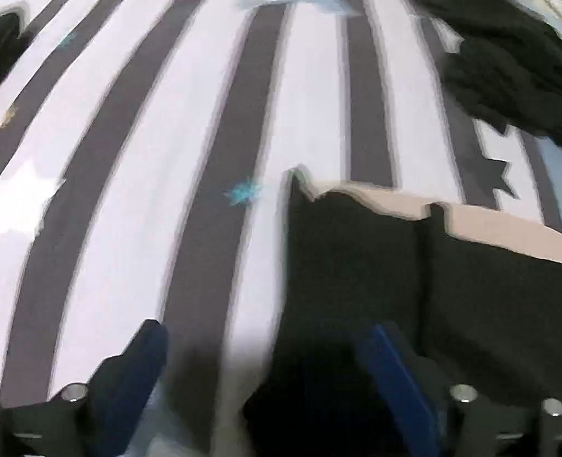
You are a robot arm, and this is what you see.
The vector from the bed seen at (170, 120) to the black garment seen at (500, 313) has a length of 27.6 cm.
The camera sees the black garment seen at (500, 313) at a depth of 19.1 cm.
For pixel (415, 299) versus pixel (417, 426), the deeper object is pixel (415, 299).
Relative to the camera, the bed seen at (170, 120) sits at a depth of 23.9 cm.
